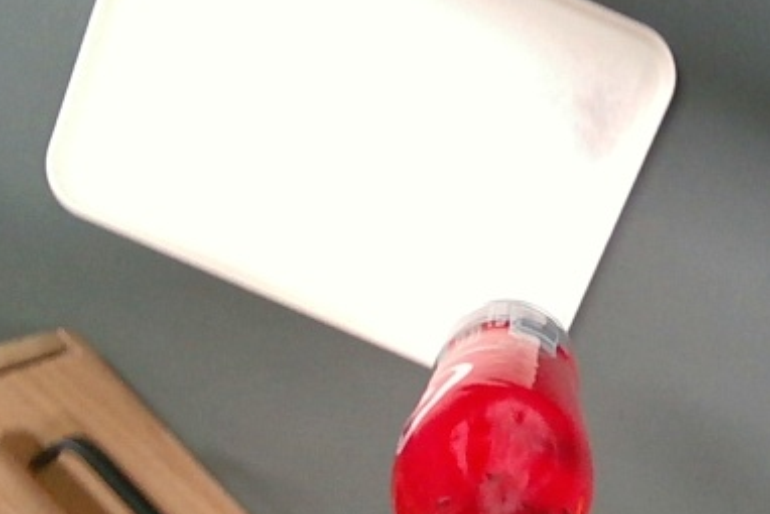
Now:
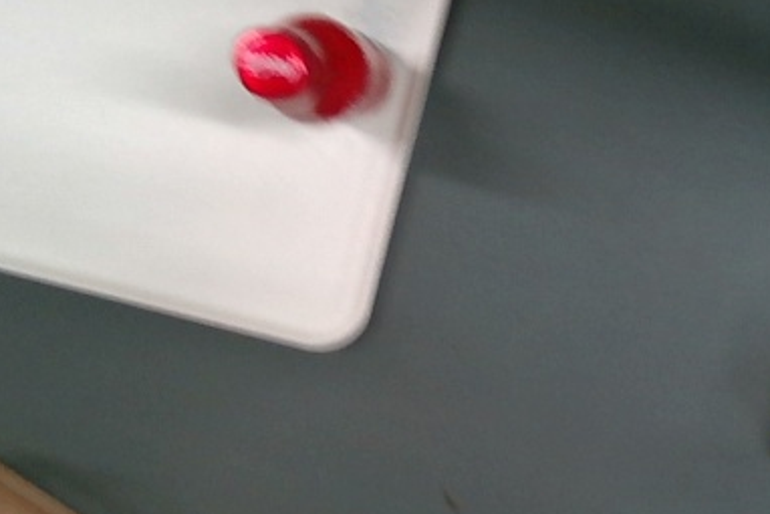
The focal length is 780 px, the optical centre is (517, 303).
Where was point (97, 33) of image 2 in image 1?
[361, 91]
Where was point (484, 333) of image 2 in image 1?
[651, 401]
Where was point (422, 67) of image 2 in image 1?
[636, 154]
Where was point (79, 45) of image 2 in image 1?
[344, 99]
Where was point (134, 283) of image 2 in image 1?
[346, 310]
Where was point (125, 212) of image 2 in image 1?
[352, 247]
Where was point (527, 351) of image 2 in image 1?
[687, 424]
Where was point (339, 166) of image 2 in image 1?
[547, 231]
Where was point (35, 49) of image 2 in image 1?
[306, 98]
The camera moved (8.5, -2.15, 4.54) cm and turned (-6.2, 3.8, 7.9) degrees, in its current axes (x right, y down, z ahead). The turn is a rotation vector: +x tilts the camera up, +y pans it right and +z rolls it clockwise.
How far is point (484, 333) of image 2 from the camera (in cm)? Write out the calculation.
Same point in image 1: (651, 401)
Lens distortion: small
With the camera's turn undone = (651, 401) rotated by (6.2, -3.8, -7.9) degrees = (604, 300)
Parallax in x = 604 - 484 = 120 px
Pixels from centre = 604 - 517 = 87 px
Depth = (focal length * move right - pixels from centre * move ahead) / parallax = (780 * 8.5 - 87 * 4.54) / 120 = (6630 - 394.98) / 120 = 6235.02 / 120 = 52.0 cm
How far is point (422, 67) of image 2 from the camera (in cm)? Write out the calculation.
Same point in image 1: (636, 154)
Lens distortion: small
With the camera's turn undone = (636, 154) rotated by (6.2, -3.8, -7.9) degrees = (558, 54)
Parallax in x = 558 - 422 = 136 px
Pixels from centre = 558 - 517 = 41 px
Depth = (focal length * move right - pixels from centre * move ahead) / parallax = (780 * 8.5 - 41 * 4.54) / 136 = (6630 - 186.14) / 136 = 6443.86 / 136 = 47.4 cm
